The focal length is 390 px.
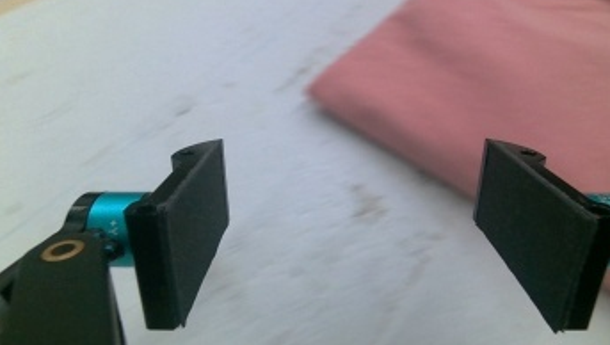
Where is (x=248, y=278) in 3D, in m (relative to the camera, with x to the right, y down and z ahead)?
(-0.024, 0.044, 0.164)

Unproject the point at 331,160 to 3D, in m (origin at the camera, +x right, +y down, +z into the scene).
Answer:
(0.014, -0.006, 0.195)

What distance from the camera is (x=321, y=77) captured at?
0.697 feet

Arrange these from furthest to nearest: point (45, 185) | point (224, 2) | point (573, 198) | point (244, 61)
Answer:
point (224, 2) > point (244, 61) > point (45, 185) > point (573, 198)

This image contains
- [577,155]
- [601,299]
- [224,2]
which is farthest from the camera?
[224,2]

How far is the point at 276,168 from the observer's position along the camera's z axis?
7.72 inches

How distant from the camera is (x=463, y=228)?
0.167 metres

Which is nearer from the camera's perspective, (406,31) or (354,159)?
(354,159)

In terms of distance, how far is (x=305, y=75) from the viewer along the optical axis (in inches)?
9.29

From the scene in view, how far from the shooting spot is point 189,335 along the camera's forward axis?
0.152 metres

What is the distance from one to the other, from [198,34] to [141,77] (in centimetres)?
5.2

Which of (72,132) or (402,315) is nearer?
(402,315)

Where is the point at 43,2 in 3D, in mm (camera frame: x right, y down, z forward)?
(-213, -139, 316)

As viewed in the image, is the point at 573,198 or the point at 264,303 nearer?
the point at 573,198

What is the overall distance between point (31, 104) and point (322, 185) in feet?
0.632

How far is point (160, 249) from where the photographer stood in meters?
0.074

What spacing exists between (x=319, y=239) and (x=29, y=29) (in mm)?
283

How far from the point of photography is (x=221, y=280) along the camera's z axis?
16.4 cm

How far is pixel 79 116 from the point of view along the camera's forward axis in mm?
231

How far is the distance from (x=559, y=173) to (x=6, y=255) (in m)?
0.259

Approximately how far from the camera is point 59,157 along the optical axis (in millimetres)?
213

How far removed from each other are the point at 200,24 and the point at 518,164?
0.828ft

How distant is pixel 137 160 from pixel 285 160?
0.079m
